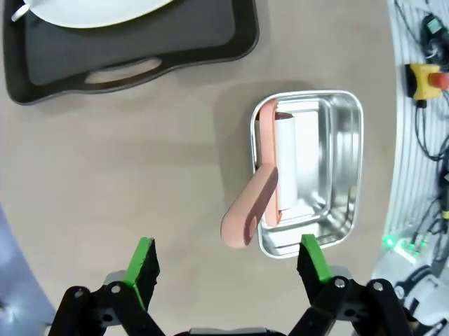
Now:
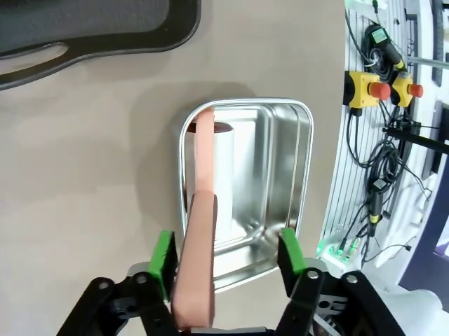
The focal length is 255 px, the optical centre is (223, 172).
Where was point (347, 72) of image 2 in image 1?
[408, 65]
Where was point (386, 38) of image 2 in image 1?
[441, 27]
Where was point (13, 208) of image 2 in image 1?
[118, 183]
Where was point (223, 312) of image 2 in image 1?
[291, 289]
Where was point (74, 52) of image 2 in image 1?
[166, 64]
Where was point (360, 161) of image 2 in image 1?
[431, 154]
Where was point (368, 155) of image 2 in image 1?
[438, 147]
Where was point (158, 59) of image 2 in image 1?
[232, 65]
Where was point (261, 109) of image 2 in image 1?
[321, 101]
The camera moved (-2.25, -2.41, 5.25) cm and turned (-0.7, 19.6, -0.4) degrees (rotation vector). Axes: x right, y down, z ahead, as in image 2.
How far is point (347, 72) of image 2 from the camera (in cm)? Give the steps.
In image 1: (408, 65)
Lens distortion: too large to triangulate
Depth by eye ≈ 48.3 cm
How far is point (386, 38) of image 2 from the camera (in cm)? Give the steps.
In image 1: (441, 27)
Lens distortion: too large to triangulate
Depth by eye ≈ 45.0 cm
